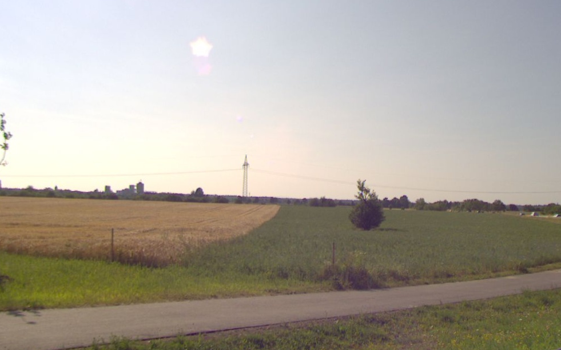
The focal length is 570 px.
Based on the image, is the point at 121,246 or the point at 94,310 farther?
the point at 121,246

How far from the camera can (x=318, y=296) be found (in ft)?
44.7

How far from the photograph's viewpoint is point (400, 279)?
18742 millimetres

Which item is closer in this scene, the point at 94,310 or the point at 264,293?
the point at 94,310

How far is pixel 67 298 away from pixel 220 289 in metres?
3.47

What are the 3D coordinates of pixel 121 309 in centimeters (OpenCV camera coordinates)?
(-291, 239, 1041)

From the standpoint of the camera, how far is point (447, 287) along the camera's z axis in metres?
17.2

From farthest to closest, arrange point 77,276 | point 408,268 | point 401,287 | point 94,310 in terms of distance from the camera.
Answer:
point 408,268, point 401,287, point 77,276, point 94,310

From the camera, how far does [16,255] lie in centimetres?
2081

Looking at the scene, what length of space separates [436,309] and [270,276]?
5.99m

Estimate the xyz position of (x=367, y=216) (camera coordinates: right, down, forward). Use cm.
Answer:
(1157, 531, 7459)

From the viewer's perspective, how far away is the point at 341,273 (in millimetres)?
16724

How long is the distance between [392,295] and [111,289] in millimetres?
6901

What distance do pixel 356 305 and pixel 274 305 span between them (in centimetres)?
186

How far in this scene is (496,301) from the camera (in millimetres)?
13684

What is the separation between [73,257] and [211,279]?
6.65 m

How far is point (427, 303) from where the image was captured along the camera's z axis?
12495 millimetres

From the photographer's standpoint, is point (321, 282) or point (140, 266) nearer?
point (321, 282)

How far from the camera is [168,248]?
823 inches

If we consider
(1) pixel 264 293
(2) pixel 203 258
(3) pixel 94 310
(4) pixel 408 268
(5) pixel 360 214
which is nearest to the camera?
(3) pixel 94 310

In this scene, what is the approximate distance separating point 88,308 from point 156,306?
1.24 metres

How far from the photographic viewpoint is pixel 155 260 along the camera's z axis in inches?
758

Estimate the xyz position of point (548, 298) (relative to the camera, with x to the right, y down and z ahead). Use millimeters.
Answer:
(7325, 3250, 15063)
